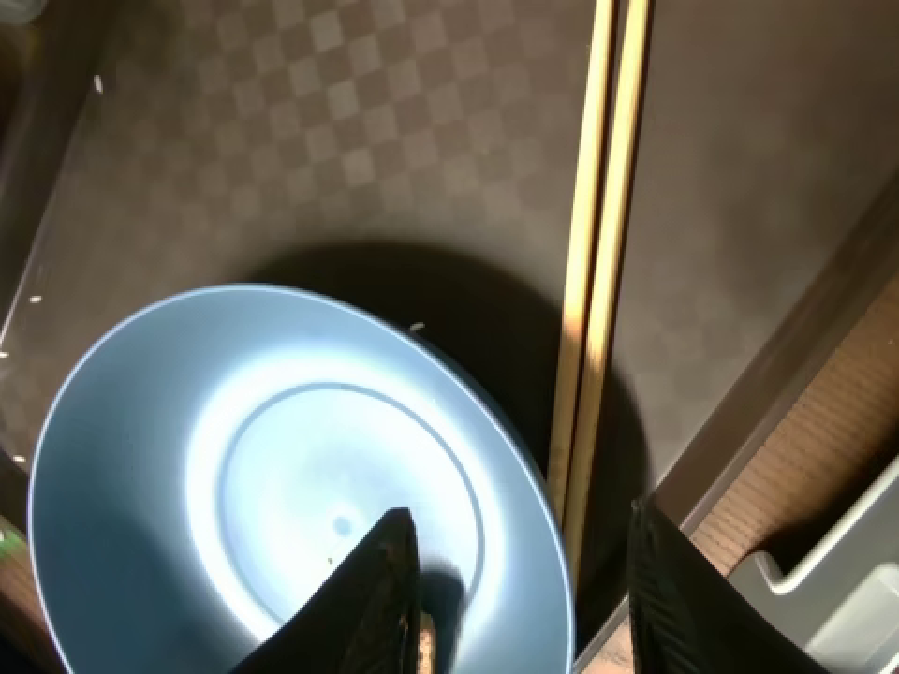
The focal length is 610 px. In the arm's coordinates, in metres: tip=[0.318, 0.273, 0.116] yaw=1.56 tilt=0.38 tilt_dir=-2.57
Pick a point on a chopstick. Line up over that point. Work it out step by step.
Chopstick: pixel (620, 158)
Where the gripper would land: (605, 398)
Gap right in the image ≈ 0.003 m
Gap up in the image ≈ 0.081 m
Image right, in the arm's axes = (cos(yaw), sin(yaw)) = (cos(1.56), sin(1.56)) = (0.011, 1.000)
Image up, in the arm's axes = (-sin(yaw), cos(yaw)) = (-1.000, 0.011)
Move = gap right * image right + gap up * image up = 0.003 * (0.011, 1.000) + 0.081 * (-1.000, 0.011) = (-0.081, 0.004) m
Goal = tip + move = (0.318, 0.273) + (-0.081, 0.004) = (0.237, 0.277) m
Distance to move = sqrt((-0.081)^2 + 0.004^2) = 0.081 m
Lined up before the move (within 0.02 m)? 0.081 >= 0.02, so no
